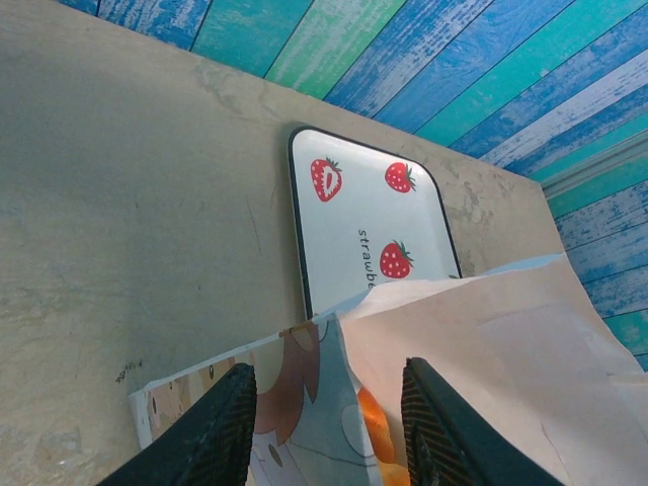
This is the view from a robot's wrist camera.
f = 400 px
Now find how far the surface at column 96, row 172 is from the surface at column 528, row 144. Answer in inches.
The surface at column 528, row 144 and the surface at column 96, row 172 are 29.4 inches apart.
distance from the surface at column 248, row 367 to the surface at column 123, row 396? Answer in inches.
Going straight from the surface at column 248, row 367 to the surface at column 123, row 396 covers 9.6 inches.
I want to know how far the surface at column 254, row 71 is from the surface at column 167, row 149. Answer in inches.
Between the surface at column 254, row 71 and the surface at column 167, row 149, the distance is 7.5 inches.
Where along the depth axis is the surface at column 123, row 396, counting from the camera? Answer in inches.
From the viewpoint of this photo, the surface at column 123, row 396 is 11.0 inches away.
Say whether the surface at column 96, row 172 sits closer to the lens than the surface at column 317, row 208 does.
yep
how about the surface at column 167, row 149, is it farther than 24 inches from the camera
nope
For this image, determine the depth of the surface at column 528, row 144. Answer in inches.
The camera sees the surface at column 528, row 144 at a depth of 30.3 inches.
